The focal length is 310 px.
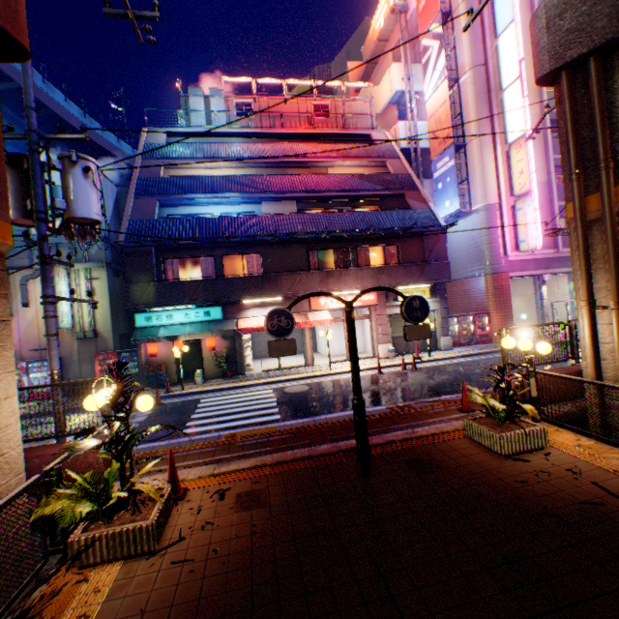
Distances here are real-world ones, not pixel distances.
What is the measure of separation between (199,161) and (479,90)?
1869cm

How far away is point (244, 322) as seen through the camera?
55.6 ft

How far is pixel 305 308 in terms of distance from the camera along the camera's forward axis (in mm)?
17828

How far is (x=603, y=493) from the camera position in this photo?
15.0 ft

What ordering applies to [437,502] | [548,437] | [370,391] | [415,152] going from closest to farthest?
[437,502], [548,437], [370,391], [415,152]

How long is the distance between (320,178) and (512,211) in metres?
12.6

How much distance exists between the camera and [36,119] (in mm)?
7293

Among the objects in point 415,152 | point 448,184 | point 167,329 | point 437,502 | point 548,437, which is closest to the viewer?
point 437,502

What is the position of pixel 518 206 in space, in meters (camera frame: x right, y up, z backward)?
(13.19, 6.49, -19.50)

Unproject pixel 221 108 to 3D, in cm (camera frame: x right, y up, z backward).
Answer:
(-640, 1467, -2262)

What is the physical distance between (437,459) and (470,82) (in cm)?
2430

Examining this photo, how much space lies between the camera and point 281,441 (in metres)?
7.97

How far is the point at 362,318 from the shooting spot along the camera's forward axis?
1903 centimetres

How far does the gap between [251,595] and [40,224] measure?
334 inches

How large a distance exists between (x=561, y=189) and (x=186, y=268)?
24.8 m

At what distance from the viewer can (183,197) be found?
1773cm

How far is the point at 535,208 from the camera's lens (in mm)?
18625

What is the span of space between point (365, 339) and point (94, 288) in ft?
55.4

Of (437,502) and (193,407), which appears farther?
(193,407)

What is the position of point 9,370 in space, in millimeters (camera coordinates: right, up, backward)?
(-4601, -941, -4742)

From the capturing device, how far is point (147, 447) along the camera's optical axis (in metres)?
8.45

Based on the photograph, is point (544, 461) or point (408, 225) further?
point (408, 225)

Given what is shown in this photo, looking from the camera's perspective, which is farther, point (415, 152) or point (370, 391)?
point (415, 152)
